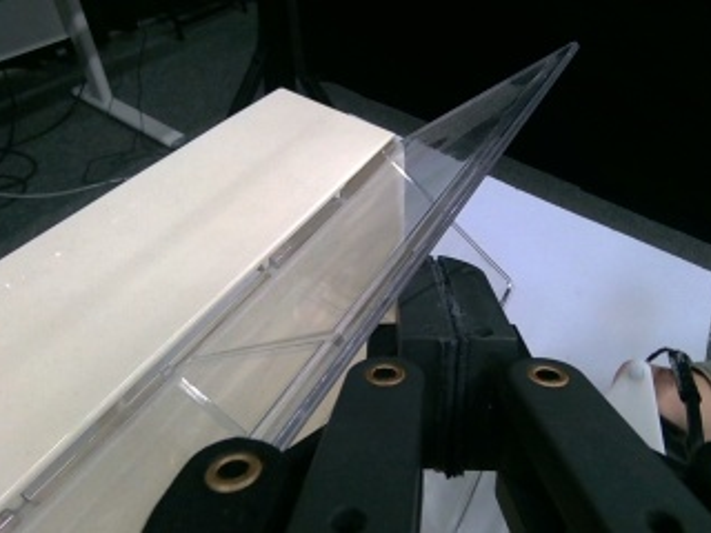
(1) How far is the spot at <312, 123> from the spot at <174, 67>?
A: 110 centimetres
B: 415 centimetres
C: 57 centimetres
D: 214 centimetres
Solution: D
(2) How far is the spot at <18, 180> from the spot at <154, 34>?
A: 48 centimetres
B: 104 centimetres
Solution: B
(3) How far is the spot at <3, 378> from the spot at <25, 67>?
A: 124 centimetres
B: 230 centimetres
Solution: B
(4) What's the depth of the spot at <174, 67> in this frame?
A: 134 centimetres
B: 207 centimetres
Solution: B
(5) Is the gap between the camera and the spot at <25, 67> smaller than 100 centimetres?
A: No
B: Yes
Solution: A
